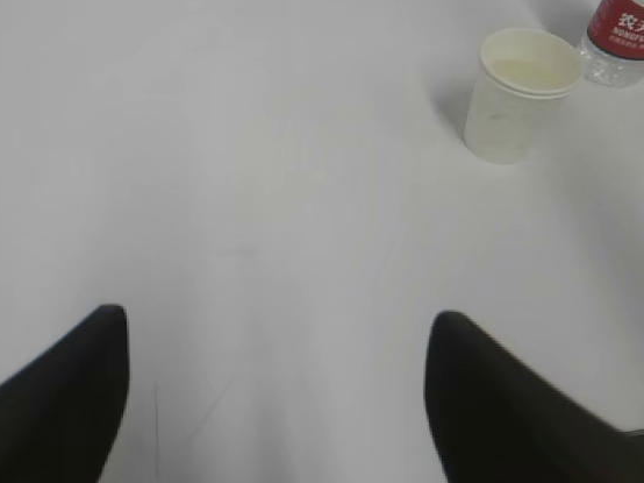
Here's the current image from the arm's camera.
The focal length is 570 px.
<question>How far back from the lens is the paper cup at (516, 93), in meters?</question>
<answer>0.392 meters.</answer>
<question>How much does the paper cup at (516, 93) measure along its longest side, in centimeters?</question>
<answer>10.0 centimeters.</answer>
